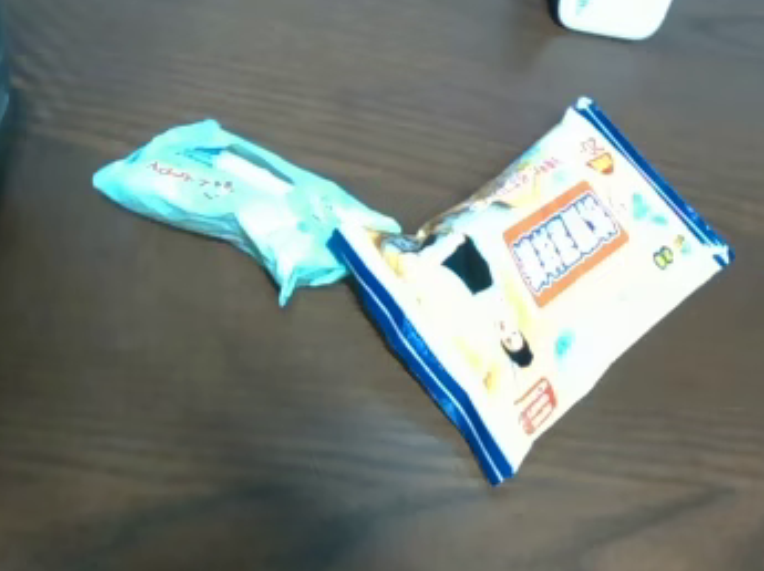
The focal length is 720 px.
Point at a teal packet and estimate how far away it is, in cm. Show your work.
Location: (198, 180)
Opposite edges: (147, 145), (343, 265)
Span in pixels = √((343 - 147)² + (265 - 145)²) = 230 px
Actual span ≈ 11.0 cm
Depth = focal length × actual span / span in pixels = 720 × 11.0 / 230 = 34.4 cm
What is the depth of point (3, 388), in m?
0.28
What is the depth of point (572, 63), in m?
0.51
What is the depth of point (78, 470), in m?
0.28
